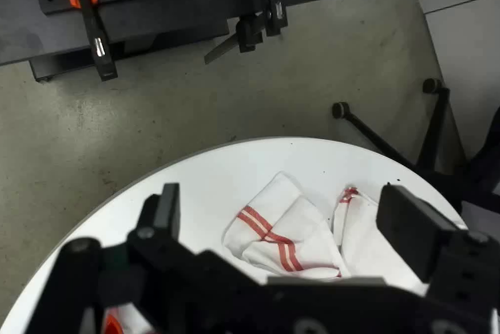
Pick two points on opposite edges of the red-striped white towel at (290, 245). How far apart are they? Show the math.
True span ≈ 10.8 cm
Edge pixels: (267, 269), (321, 215)
Span in pixels = √((321 − 267)² + (269 − 215)²) = 76 px
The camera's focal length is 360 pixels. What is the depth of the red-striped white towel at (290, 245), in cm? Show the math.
Distance from the camera = focal length × true span / span in pixels = 360 × 10.8 / 76 = 51.2 cm
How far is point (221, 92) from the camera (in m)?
1.27
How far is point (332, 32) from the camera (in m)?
1.33
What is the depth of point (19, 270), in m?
1.21
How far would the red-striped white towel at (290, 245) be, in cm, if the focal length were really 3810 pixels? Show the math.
Distance from the camera = focal length × true span / span in pixels = 3810 × 10.8 / 76 = 541.4 cm
